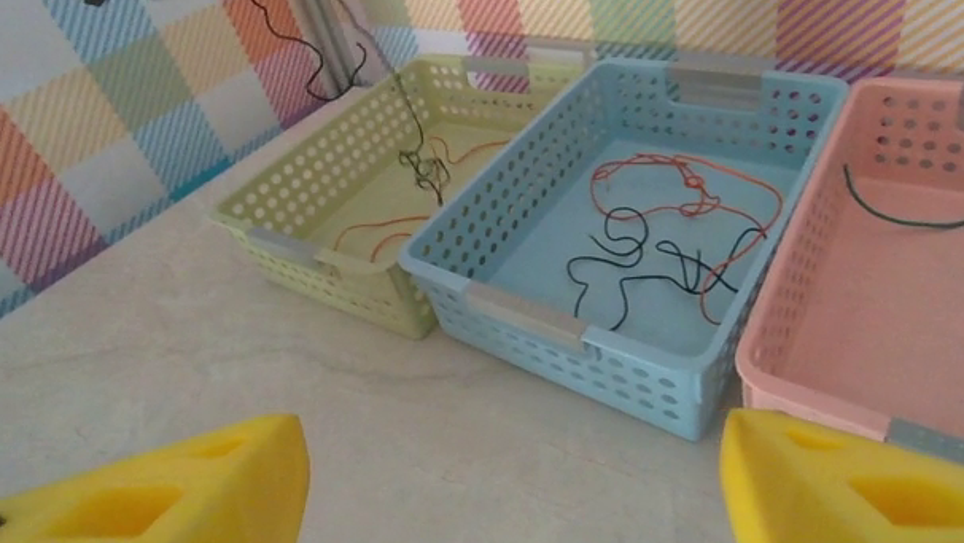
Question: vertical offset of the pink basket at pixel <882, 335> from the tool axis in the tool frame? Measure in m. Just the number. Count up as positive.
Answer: -0.160

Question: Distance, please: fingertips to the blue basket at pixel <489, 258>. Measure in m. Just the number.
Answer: 0.389

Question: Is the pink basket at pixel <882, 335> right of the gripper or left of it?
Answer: right

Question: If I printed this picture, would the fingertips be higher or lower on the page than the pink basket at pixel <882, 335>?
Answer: lower

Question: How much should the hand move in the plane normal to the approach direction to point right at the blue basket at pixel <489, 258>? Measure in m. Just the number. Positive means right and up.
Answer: (-0.013, -0.174)

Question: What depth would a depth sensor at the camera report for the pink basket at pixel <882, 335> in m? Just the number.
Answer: 0.373

